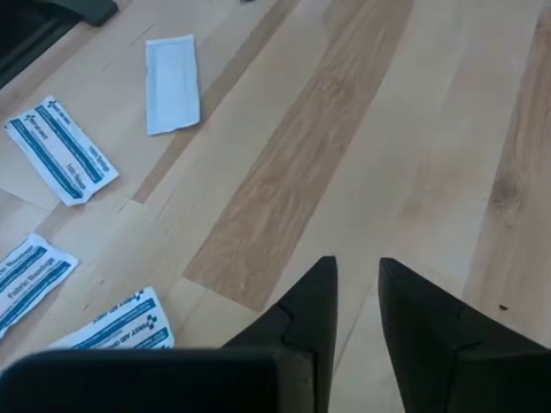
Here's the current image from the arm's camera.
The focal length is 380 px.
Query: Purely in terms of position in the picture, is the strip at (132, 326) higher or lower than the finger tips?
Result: In the picture, the strip at (132, 326) appears lower than the finger tips.
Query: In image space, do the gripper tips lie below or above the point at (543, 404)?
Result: In the image, the gripper tips are above the point at (543, 404).
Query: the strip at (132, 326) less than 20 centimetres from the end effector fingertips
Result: yes
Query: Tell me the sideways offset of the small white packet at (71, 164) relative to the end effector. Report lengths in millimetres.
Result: Close to 159 millimetres left.
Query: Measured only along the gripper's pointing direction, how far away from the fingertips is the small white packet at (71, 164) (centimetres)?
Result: The small white packet at (71, 164) is 11.9 centimetres ahead.
